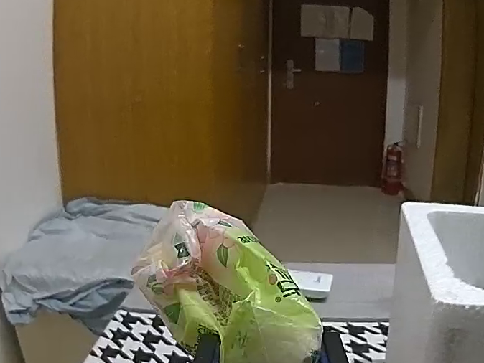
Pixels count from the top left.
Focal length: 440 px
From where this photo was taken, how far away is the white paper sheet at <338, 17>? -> 3557 mm
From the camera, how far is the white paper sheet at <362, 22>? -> 3556 mm
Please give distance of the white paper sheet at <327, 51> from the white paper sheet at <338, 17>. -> 332 mm
